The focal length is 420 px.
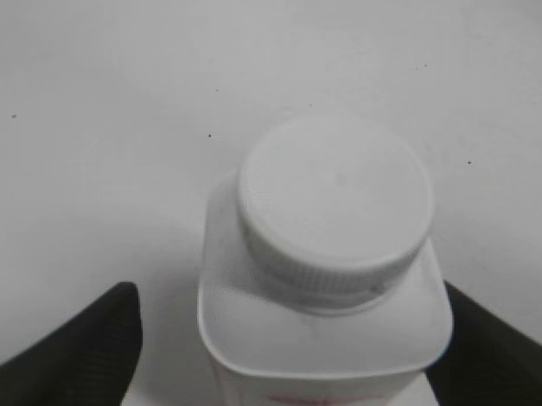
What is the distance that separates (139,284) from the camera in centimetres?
17.2

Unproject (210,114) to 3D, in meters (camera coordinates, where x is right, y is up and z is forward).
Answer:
(-0.033, 0.048, 0.228)

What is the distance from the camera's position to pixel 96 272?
173 millimetres

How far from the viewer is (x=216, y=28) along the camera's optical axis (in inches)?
10.61

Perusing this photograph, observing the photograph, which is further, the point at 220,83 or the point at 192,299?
the point at 220,83

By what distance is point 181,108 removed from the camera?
0.228m

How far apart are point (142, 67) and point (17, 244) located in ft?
0.389

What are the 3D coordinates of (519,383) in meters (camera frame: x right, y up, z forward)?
(0.043, -0.031, 0.075)

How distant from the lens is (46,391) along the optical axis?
0.247 feet

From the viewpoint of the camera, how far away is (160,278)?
174 millimetres

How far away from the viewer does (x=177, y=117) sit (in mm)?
224

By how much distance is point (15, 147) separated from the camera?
20.2cm

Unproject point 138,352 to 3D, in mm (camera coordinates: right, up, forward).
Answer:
(-37, -41, 120)

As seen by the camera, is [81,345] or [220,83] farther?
[220,83]

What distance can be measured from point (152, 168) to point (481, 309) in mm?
153

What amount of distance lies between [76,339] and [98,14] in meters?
0.237

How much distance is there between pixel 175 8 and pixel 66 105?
10.6 cm

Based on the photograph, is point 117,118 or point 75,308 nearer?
point 75,308

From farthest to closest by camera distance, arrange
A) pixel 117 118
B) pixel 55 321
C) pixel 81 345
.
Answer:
pixel 117 118
pixel 55 321
pixel 81 345

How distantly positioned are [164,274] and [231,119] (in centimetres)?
9.3

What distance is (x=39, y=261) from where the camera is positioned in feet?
0.567

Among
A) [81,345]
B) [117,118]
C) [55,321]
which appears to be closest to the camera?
[81,345]

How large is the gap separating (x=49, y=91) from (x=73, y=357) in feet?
0.594
